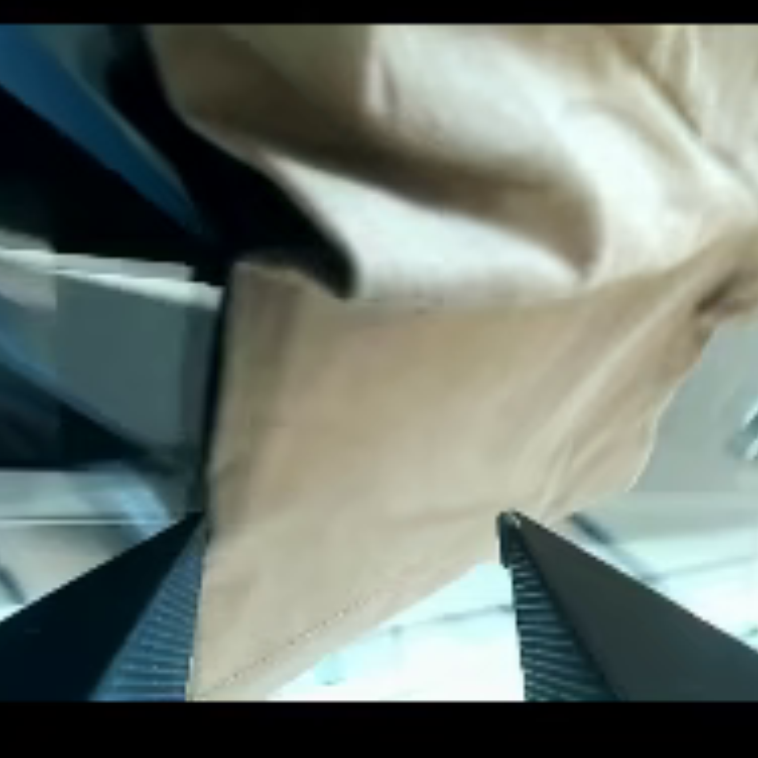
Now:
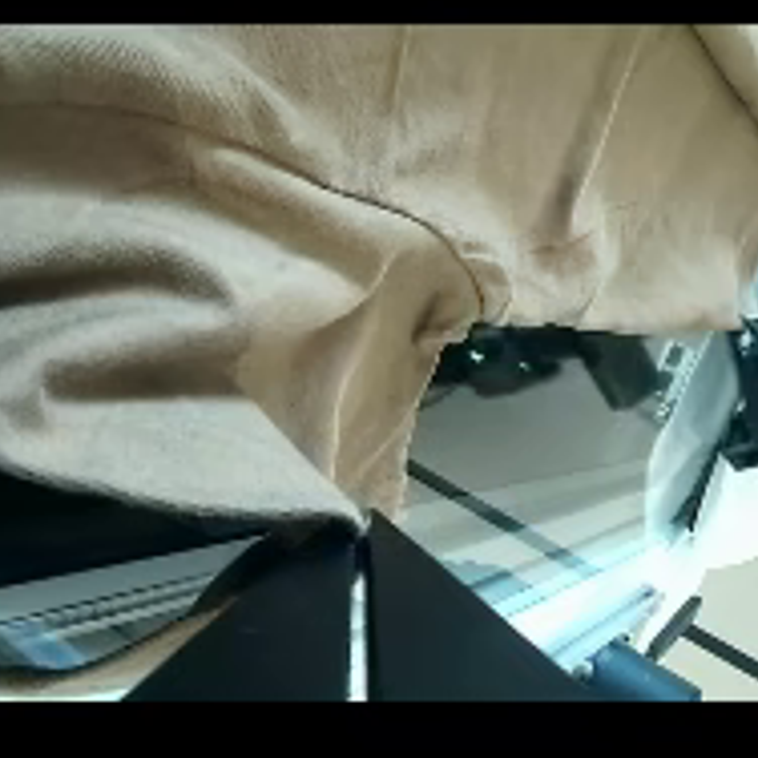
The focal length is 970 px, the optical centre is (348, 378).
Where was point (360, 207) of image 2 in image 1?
[717, 165]
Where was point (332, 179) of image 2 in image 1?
[705, 129]
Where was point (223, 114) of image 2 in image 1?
[651, 39]
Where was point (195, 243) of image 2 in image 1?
[591, 168]
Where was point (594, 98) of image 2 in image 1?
out of view
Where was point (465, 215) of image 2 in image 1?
out of view
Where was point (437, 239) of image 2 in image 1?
out of view
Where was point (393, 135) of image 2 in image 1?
out of view
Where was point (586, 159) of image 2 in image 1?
out of view
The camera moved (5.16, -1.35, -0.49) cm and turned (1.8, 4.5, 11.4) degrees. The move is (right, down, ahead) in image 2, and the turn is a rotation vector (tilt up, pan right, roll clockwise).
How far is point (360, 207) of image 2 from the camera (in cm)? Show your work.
In image 1: (717, 165)
Lens distortion: small
Without the rotation = (717, 165) rotated by (-1.8, -4.5, -11.4) degrees = (586, 142)
Disparity in x = 586 - 360 = 226 px
Pixels from centre = 586 - 348 = 238 px
Depth = (focal length × move right - pixels from centre × move ahead) / disparity = (970 × 5.16 - 238 × (-0.49)) / 226 = (5005.2 - (-116.62)) / 226 = 5121.82 / 226 = 22.7 cm
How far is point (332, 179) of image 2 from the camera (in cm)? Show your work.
In image 1: (705, 129)
Lens distortion: small
Without the rotation = (705, 129) rotated by (-1.8, -4.5, -11.4) degrees = (568, 110)
Disparity in x = 568 - 332 = 236 px
Pixels from centre = 568 - 348 = 220 px
Depth = (focal length × move right - pixels from centre × move ahead) / disparity = (970 × 5.16 - 220 × (-0.49)) / 236 = (5005.2 - (-107.8)) / 236 = 5113 / 236 = 21.7 cm
